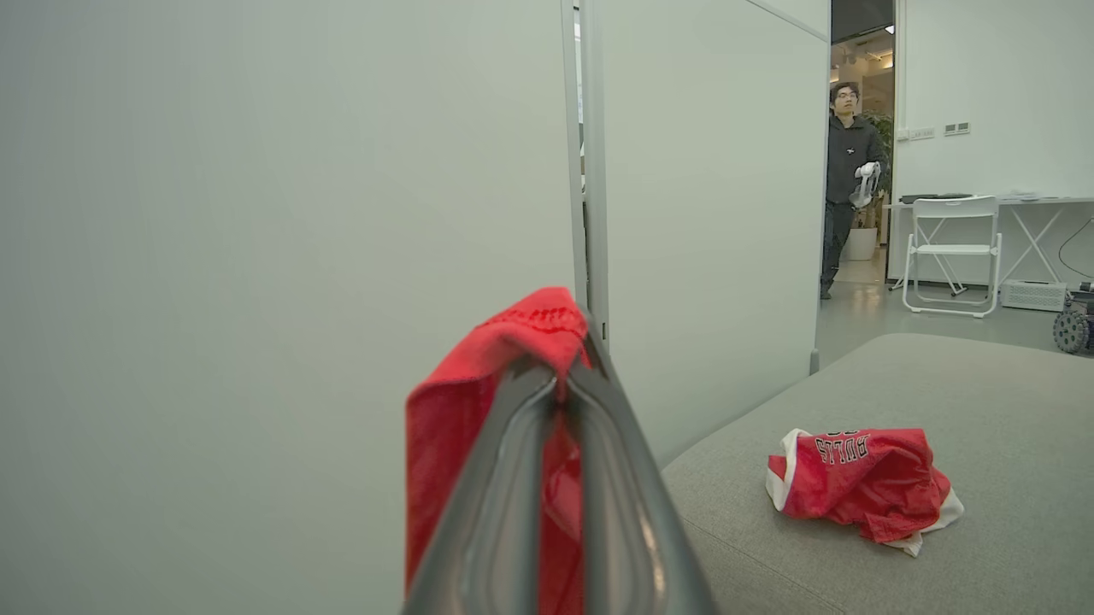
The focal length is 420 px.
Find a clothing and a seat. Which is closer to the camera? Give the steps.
Clothing: pixel (856, 477), depth ≈ 41.0 cm
Seat: pixel (940, 210), depth ≈ 270.0 cm
Depths: 41.0 < 270.0
Answer: clothing
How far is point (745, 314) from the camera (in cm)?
108.7
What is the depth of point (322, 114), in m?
0.473
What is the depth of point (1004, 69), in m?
2.600
